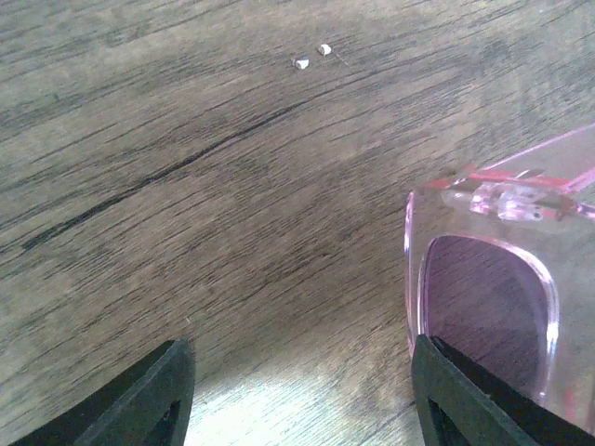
How far is the spot at pixel (456, 27) from the spot at pixel (451, 142)?
(A) 16 millimeters (B) 35 millimeters
-> (B)
Depth reading at the spot at pixel (427, 194)?
(A) 76 millimeters (B) 170 millimeters (C) 114 millimeters (D) 255 millimeters
-> (C)
What's the as-the-crow-flies distance from the spot at pixel (379, 268) to the spot at pixel (162, 320)?
(A) 142 millimeters (B) 64 millimeters
-> (B)
Would the spot at pixel (456, 27) be more than 50 millimeters from the camera in this shot?
(A) Yes (B) No
-> (A)
Camera distance of the spot at pixel (276, 295)?
(A) 193 millimeters (B) 104 millimeters
-> (B)
is the camera less than 180 millimeters away from the spot at pixel (249, 165)
(A) No (B) Yes
-> (B)
Camera distance of the spot at pixel (162, 320)?
(A) 168 millimeters (B) 95 millimeters
-> (B)
How far is the spot at pixel (451, 142) from where the picture was taken?
(A) 66 millimeters (B) 204 millimeters (C) 116 millimeters
-> (C)
